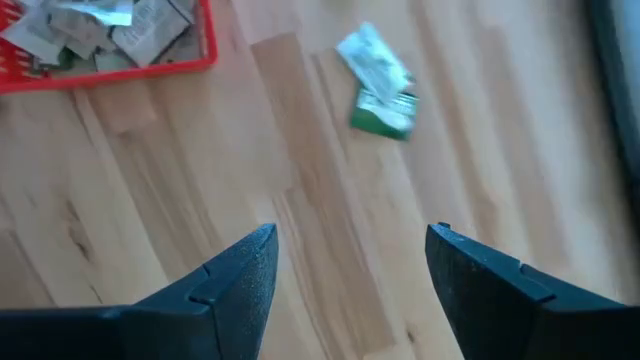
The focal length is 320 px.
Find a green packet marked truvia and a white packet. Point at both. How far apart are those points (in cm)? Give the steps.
Green packet marked truvia: pixel (387, 120), depth ≈ 27.2 cm
White packet: pixel (378, 69), depth ≈ 26.7 cm
Offset across the image ≈ 4.2 cm
Depth offset = 27.2 - 26.7 = 0.5 cm
Straight-line distance = √(offset across the image² + depth offset²) = √(4.2² + 0.5²) = 4.2 cm
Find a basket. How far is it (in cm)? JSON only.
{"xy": [18, 55], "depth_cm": 22.0}
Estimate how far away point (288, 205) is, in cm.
27.4
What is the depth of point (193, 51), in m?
0.232
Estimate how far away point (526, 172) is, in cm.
29.0
